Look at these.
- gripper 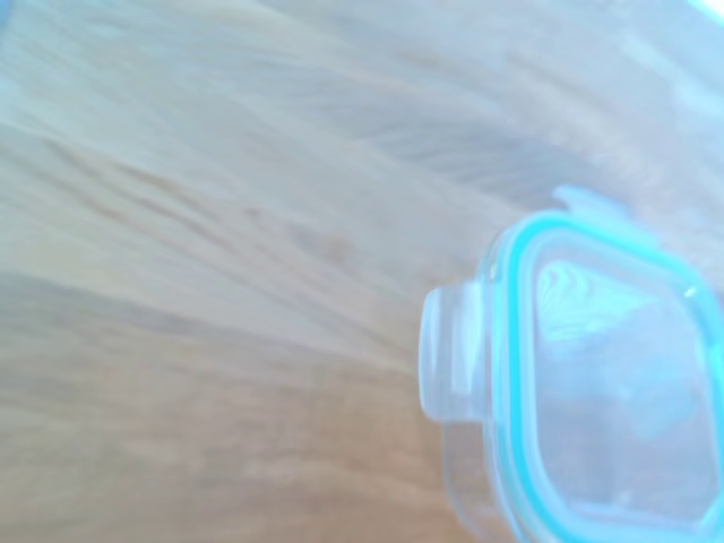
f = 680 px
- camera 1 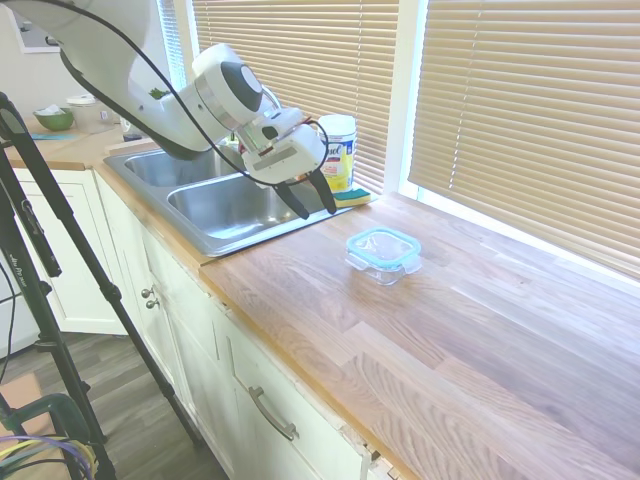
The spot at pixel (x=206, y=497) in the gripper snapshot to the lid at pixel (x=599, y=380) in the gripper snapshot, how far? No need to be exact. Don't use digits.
Twenty-one centimetres
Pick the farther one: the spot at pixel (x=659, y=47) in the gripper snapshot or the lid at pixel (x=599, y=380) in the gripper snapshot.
The spot at pixel (x=659, y=47) in the gripper snapshot
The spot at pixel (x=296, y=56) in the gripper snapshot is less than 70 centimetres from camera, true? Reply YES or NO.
YES
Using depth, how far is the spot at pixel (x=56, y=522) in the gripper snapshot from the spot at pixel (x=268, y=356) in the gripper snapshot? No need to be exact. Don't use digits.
Nine centimetres
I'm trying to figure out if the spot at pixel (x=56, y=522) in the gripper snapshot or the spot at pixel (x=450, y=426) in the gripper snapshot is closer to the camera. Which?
The spot at pixel (x=56, y=522) in the gripper snapshot
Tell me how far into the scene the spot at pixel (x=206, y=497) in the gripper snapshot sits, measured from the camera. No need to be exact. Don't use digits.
Twenty-three centimetres
